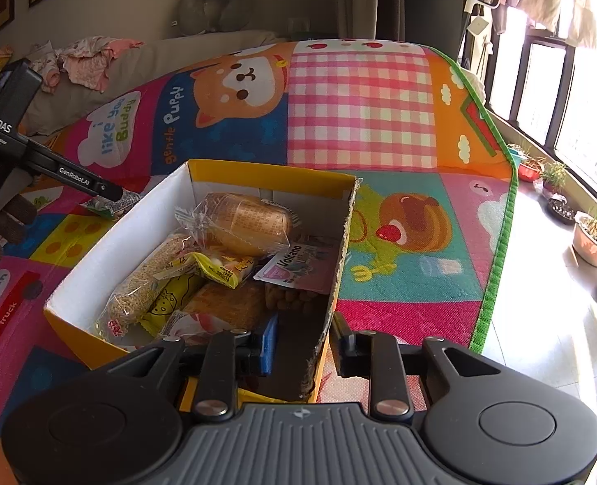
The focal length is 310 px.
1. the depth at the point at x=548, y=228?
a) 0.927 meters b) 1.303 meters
b
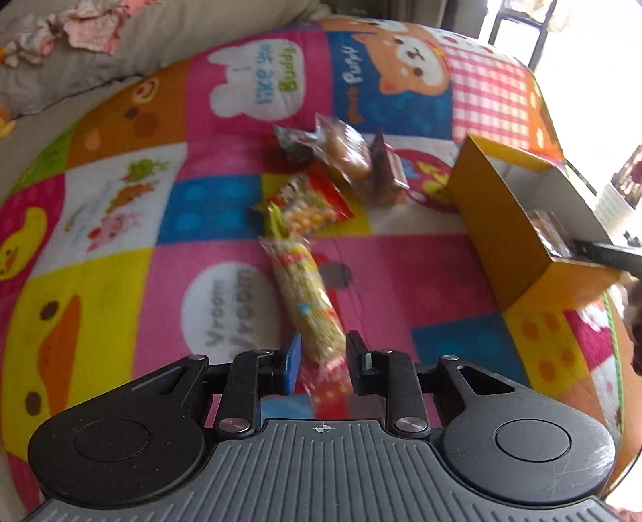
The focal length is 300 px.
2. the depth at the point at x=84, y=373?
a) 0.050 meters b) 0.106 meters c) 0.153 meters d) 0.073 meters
c
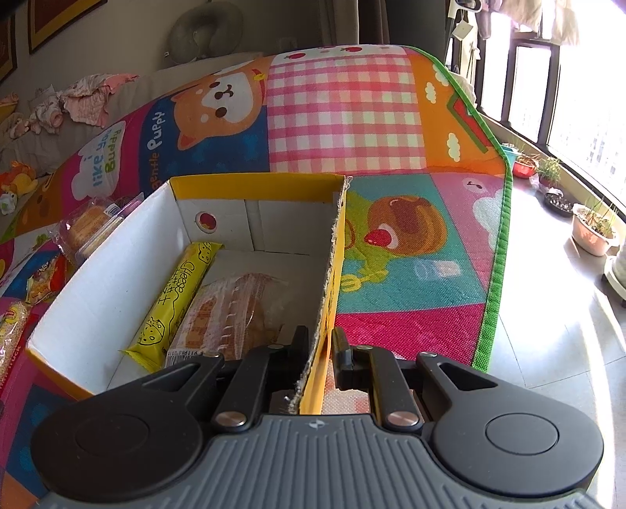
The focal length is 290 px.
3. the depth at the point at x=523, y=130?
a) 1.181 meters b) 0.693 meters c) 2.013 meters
c
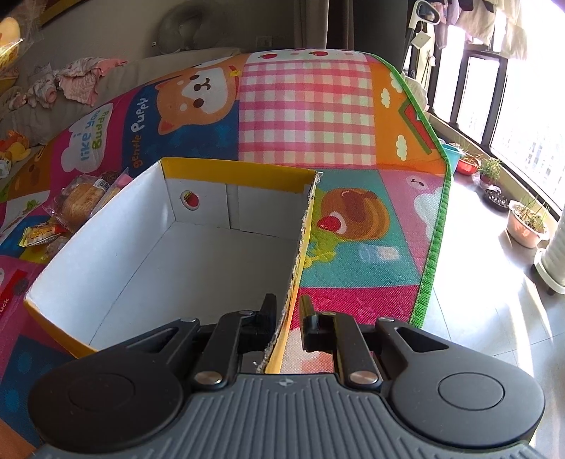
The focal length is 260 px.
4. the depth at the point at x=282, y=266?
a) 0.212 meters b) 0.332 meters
a
